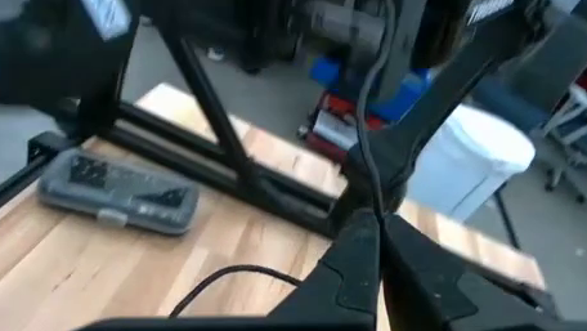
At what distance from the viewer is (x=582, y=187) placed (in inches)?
127.04

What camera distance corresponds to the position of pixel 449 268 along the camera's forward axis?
71 mm

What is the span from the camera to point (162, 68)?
217.0 centimetres

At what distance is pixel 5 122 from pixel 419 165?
5.137 feet

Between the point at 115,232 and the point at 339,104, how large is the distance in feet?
5.73

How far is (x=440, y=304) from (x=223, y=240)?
475 mm

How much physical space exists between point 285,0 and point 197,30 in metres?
0.04

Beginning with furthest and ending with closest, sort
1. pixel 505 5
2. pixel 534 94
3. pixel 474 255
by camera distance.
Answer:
pixel 534 94
pixel 474 255
pixel 505 5

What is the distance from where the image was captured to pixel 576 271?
2.32 m

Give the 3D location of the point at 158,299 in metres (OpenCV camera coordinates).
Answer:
(-0.132, 0.133, 0.432)

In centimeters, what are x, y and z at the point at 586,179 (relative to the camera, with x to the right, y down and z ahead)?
(259.8, 12.8, 340.5)

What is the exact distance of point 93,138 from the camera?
0.56 meters

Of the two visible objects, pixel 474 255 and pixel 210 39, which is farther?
pixel 474 255

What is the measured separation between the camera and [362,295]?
6.3cm

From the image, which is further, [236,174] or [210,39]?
[236,174]

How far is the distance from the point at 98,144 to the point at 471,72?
1.549 feet

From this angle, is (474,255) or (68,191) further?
(474,255)

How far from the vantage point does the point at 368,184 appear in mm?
534

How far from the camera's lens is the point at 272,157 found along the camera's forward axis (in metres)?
0.68

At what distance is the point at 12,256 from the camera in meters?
0.41

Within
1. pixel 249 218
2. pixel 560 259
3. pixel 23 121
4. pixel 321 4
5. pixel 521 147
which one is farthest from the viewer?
pixel 560 259

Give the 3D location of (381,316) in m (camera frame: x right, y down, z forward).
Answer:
(0.112, 0.190, 0.518)
